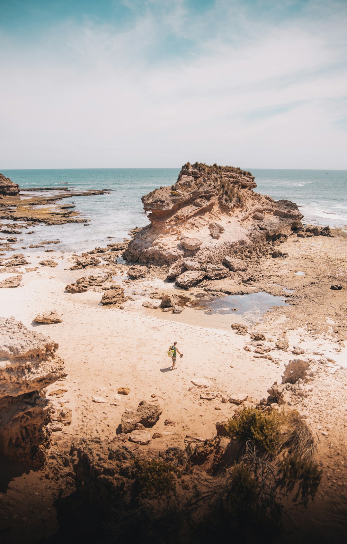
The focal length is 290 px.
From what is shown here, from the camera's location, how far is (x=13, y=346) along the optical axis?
5.44 metres

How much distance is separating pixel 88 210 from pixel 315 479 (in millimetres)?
46069

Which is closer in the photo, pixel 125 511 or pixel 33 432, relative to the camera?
pixel 125 511

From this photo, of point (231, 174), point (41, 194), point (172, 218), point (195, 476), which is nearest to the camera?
point (195, 476)

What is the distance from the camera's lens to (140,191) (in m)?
79.2

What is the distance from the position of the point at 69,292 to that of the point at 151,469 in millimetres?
11594

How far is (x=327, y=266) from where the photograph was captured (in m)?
19.0

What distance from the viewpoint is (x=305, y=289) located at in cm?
1577

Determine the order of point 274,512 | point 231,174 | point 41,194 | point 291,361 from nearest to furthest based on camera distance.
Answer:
point 274,512 → point 291,361 → point 231,174 → point 41,194

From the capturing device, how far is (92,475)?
17.3ft

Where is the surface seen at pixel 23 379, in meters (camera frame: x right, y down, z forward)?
(-2.81, 2.02, 5.48)

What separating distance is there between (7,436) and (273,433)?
5158 millimetres

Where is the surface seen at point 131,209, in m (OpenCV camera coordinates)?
(-6.88, -10.20, 47.50)

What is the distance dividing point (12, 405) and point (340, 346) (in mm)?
10083

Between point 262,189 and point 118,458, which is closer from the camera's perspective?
point 118,458

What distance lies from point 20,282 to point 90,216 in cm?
2628

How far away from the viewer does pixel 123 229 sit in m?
32.2

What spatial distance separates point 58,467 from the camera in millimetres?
5902

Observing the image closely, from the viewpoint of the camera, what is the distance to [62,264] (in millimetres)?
20422

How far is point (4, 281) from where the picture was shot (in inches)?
629

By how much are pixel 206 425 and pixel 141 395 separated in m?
2.00

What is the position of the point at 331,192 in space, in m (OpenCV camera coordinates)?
(39.40, -19.76, 72.69)

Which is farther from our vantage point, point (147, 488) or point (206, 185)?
point (206, 185)
